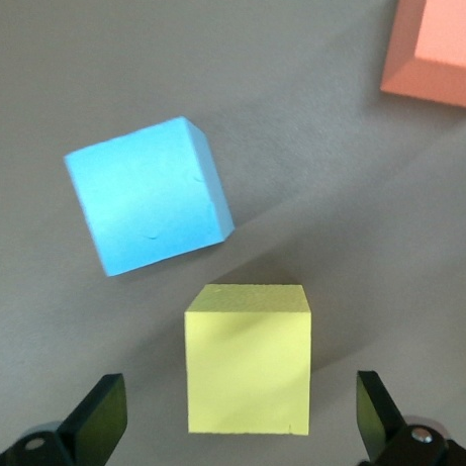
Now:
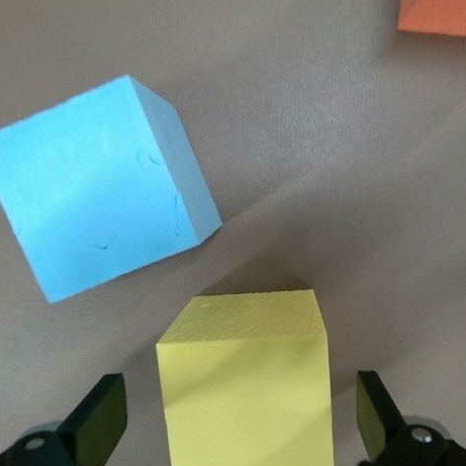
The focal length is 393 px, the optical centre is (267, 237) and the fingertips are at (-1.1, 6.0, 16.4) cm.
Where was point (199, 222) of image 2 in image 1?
[223, 225]
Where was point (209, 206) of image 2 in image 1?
[227, 213]
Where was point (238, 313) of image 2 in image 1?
[244, 297]
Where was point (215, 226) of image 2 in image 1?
[231, 229]
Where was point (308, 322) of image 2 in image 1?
[298, 305]
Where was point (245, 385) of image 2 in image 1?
[248, 347]
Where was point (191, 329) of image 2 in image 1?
[210, 304]
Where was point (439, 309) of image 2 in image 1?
[399, 307]
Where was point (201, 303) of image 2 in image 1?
[214, 289]
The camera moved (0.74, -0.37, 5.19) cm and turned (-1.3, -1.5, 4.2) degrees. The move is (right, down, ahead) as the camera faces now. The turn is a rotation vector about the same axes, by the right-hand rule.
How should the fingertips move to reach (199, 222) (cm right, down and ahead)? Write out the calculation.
Match in image 1: (223, 225)
Lens distortion: small
Without the rotation = (223, 225) rotated by (1.3, 1.5, -4.2) degrees = (232, 219)
Parallax in x = 232 - 199 = 33 px
Pixels from centre = 232 - 267 = -35 px
Depth = (focal length * move right - pixels from centre * move ahead) / parallax = (393 * 0.74 - (-35) * 5.19) / 33 = (290.82 - (-181.65)) / 33 = 472.47 / 33 = 14.3 cm
Right of the camera = (x - centre x) * depth / focal length = (199 - 267) * 14.3 / 393 = -2.5 cm
Down from the camera = (y - centre y) * depth / focal length = (222 - 237) * 14.3 / 393 = -0.5 cm
Offset = (right, down, depth) - fingertips = (-2.5, -0.5, 14.3) - (-1.1, 6.0, 16.4) = (-1.4, -6.5, -2.1) cm
Between the fingers? no
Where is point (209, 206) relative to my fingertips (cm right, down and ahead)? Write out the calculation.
Match in image 1: (227, 213)
Lens distortion: small
Without the rotation = (227, 213) rotated by (1.3, 1.5, -4.2) degrees = (235, 207)
Parallax in x = 235 - 209 = 26 px
Pixels from centre = 235 - 267 = -32 px
Depth = (focal length * move right - pixels from centre * move ahead) / parallax = (393 * 0.74 - (-32) * 5.19) / 26 = (290.82 - (-166.08)) / 26 = 456.9 / 26 = 17.6 cm
Right of the camera = (x - centre x) * depth / focal length = (209 - 267) * 17.6 / 393 = -2.6 cm
Down from the camera = (y - centre y) * depth / focal length = (206 - 237) * 17.6 / 393 = -1.4 cm
Offset = (right, down, depth) - fingertips = (-2.6, -1.4, 17.6) - (-1.1, 6.0, 16.4) = (-1.5, -7.4, 1.2) cm
Between the fingers? no
